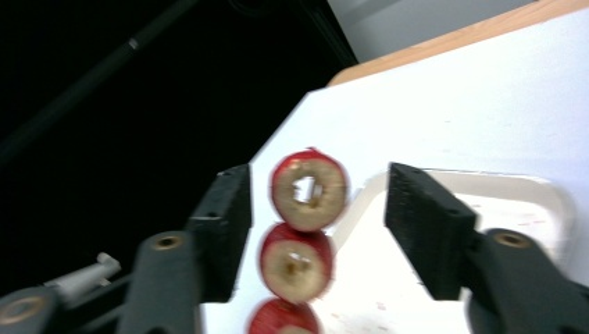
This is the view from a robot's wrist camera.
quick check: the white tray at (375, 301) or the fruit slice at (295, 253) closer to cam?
the fruit slice

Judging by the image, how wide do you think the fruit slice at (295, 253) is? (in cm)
approximately 2.7 centimeters

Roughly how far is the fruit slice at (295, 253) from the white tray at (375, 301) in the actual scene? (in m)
approximately 0.123 meters

